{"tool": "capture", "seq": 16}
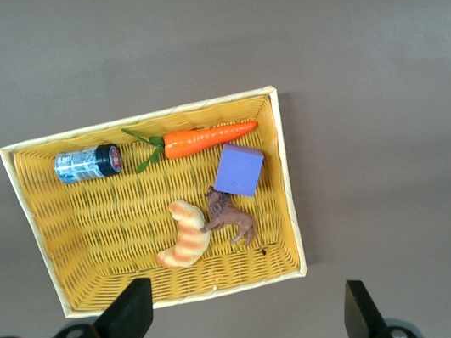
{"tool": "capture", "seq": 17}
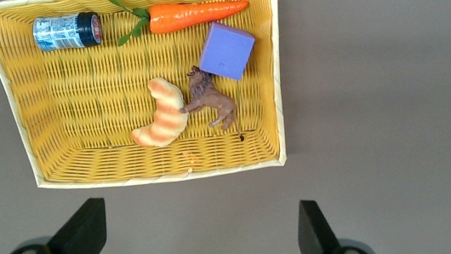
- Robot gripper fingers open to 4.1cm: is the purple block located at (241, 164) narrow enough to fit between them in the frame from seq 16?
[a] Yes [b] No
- b
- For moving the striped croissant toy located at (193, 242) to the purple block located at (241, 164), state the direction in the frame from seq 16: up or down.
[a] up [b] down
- a
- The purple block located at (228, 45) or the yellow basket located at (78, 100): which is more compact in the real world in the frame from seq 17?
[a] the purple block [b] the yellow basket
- a
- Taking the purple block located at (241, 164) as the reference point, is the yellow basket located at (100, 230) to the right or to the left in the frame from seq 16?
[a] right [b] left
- b
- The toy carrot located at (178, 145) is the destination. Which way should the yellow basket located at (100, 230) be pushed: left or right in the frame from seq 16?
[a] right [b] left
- a
